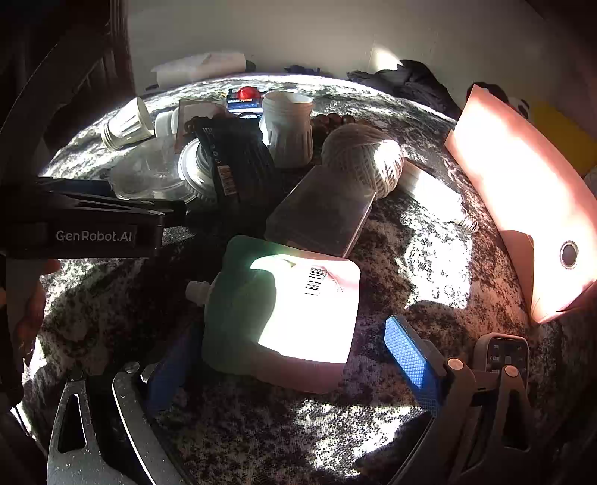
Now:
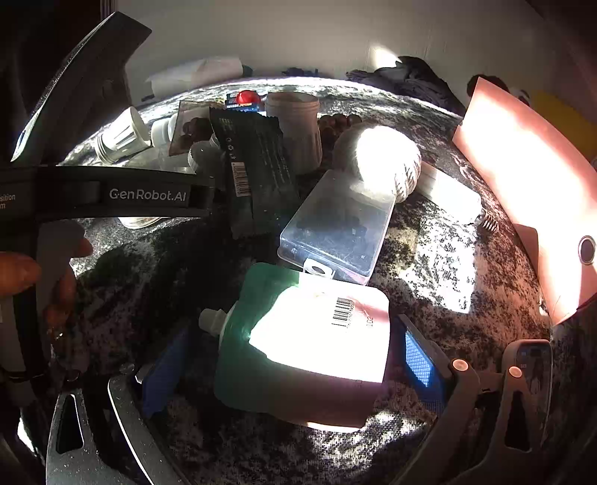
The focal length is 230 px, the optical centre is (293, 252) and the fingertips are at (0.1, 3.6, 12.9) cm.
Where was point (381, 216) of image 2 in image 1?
[360, 209]
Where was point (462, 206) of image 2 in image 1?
[442, 204]
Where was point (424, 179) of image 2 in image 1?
[407, 178]
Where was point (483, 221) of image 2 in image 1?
[462, 220]
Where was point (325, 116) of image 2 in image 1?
[321, 115]
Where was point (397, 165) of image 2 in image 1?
[379, 163]
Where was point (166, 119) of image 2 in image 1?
[170, 112]
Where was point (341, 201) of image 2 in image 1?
[324, 193]
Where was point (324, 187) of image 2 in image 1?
[310, 180]
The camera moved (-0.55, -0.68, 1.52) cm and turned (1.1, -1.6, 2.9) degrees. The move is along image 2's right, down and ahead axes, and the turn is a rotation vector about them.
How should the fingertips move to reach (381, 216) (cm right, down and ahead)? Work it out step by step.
Match in image 1: (360, 209)
Lens distortion: too large to triangulate
Depth ~ 12.1 cm
Right of the camera ~ 4.9 cm
Down from the camera ~ -2.0 cm
From the fingertips = (right, down, depth) - fingertips = (4.9, -2.0, 12.1) - (0.1, 3.6, 12.9) = (4.8, -5.6, -0.8) cm
Between the fingers? no
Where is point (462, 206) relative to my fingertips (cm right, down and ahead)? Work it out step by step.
Match in image 1: (442, 204)
Lens distortion: too large to triangulate
Depth ~ 14.2 cm
Right of the camera ~ 13.3 cm
Down from the camera ~ -3.7 cm
From the fingertips = (right, down, depth) - fingertips = (13.3, -3.7, 14.2) - (0.1, 3.6, 12.9) = (13.2, -7.3, 1.3) cm
Between the fingers? no
